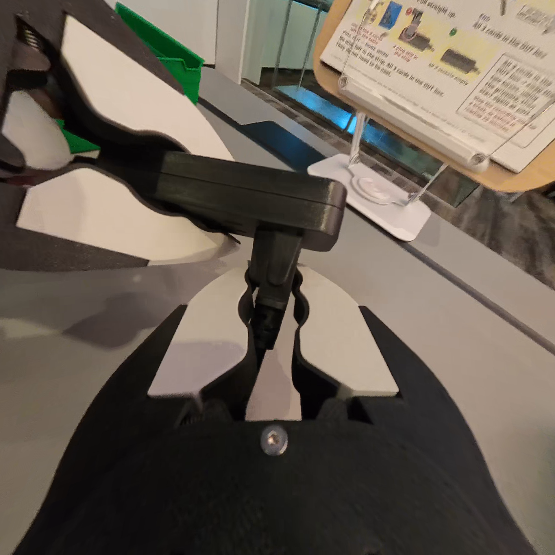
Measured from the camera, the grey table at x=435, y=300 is 315 mm away.
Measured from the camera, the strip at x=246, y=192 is 96 mm away.
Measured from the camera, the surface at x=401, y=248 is 368 mm away.
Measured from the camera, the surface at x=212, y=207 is 99 mm away.
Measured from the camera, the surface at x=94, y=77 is 82 mm away.
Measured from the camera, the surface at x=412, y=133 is 292 mm away.
